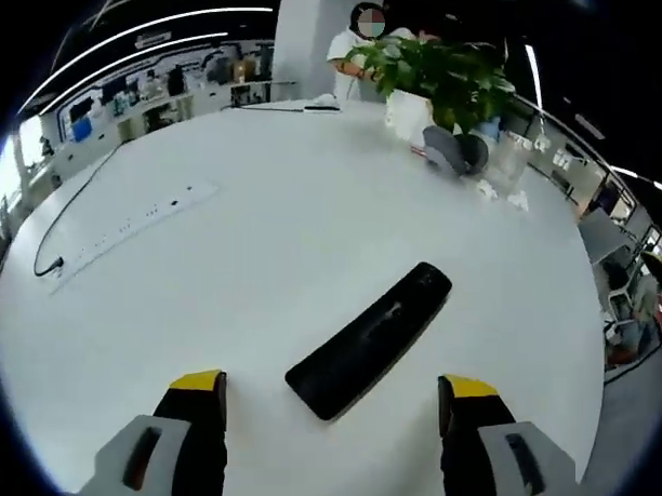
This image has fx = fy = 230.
Depth check: is point x=289, y=171 in front of point x=468, y=363 from the camera's point of view? Return a boolean.
=> false
What's the camera's distance to the remote at x=370, y=338?
=> About 138 millimetres.
How far off is point x=373, y=337 from whoever took this picture?
=> Estimated at 138 millimetres.
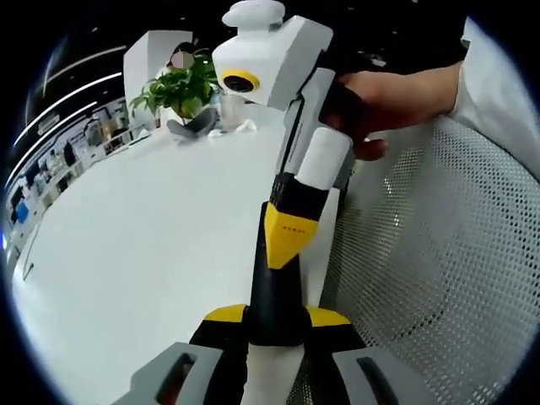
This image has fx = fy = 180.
Depth check: is the potted green plant at x=176, y=89 in front of the long black remote control at x=274, y=292 from the camera's point of view? Return a boolean.
=> false
What's the camera's distance to point x=198, y=322?
=> About 113 millimetres.
How far off is the white table at x=152, y=227 from whoever took this picture?
=> Estimated at 192 millimetres.
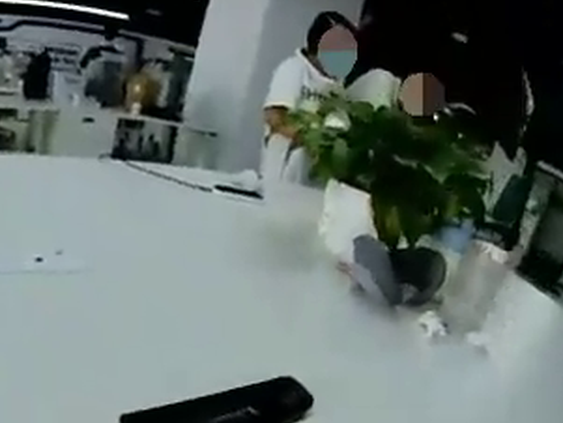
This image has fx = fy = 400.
Depth check: is the slim black plastic remote control at x=216, y=420 in front of point x=240, y=259 from the camera's point of view? Return a boolean.
=> true
What's the camera's distance to point x=307, y=313?
=> About 457 millimetres.
How far off is point x=313, y=240 from whoever took this picture?
=> Estimated at 758 millimetres.
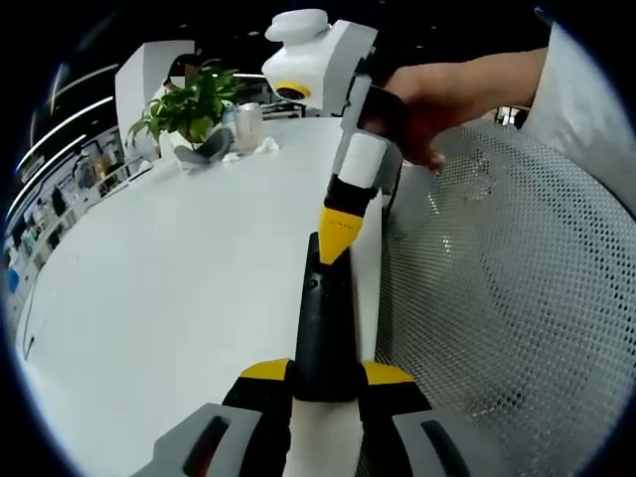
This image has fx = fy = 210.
Depth check: is the cup at x=246, y=127 in front of the black remote control at x=323, y=328 from the camera's point of view? Return a boolean.
=> false
What's the camera's distance to point x=235, y=200?
=> About 297 millimetres.
How far off is the white table at x=169, y=288 from whoever took this picture?
=> Estimated at 168 millimetres.
